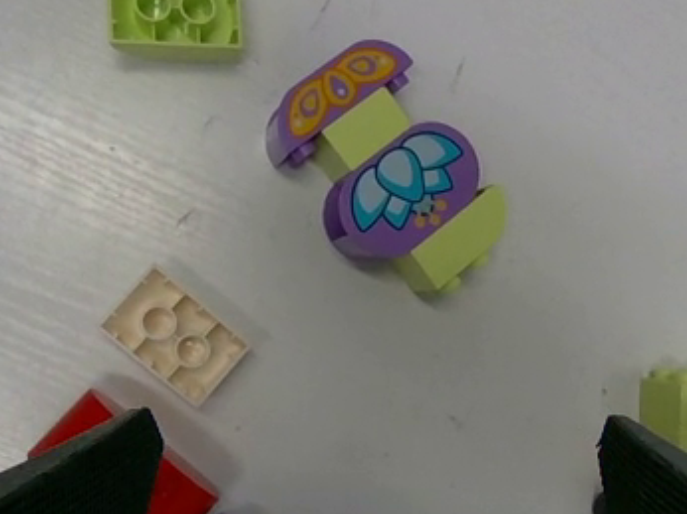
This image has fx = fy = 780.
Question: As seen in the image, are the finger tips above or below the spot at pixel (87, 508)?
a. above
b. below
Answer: a

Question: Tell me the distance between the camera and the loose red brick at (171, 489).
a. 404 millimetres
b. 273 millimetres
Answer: b

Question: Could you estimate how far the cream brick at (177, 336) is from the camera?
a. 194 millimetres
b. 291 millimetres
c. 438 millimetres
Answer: b

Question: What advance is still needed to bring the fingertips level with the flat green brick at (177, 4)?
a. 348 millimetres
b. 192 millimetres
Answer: b

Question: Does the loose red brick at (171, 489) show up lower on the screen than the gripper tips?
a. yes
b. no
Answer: a

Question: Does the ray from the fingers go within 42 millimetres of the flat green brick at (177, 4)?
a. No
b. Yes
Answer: a

